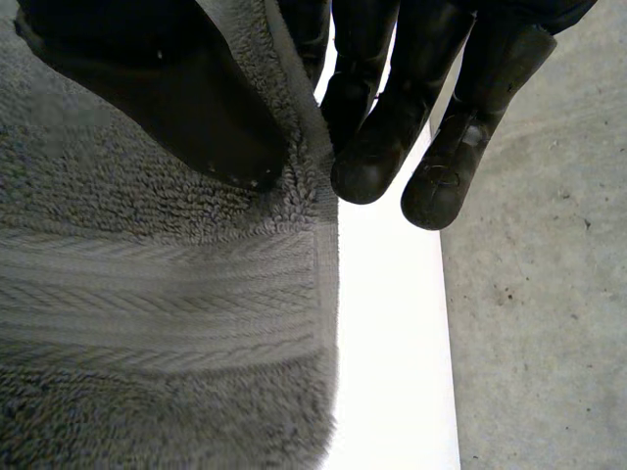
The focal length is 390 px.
Report the depth value at the spot at pixel (412, 284). (Unit: inches)
Answer:
17.2 in
Report the depth value at the spot at pixel (400, 229). (Unit: inches)
Answer:
17.2 in
Report the depth value at the spot at pixel (589, 98). (Unit: inches)
Answer:
17.8 in
Report the depth value at the spot at pixel (517, 372). (Unit: inches)
Answer:
17.5 in
Report the depth value at the spot at pixel (456, 391). (Unit: inches)
Answer:
18.9 in
Report the depth value at the spot at pixel (510, 297). (Unit: inches)
Answer:
18.3 in
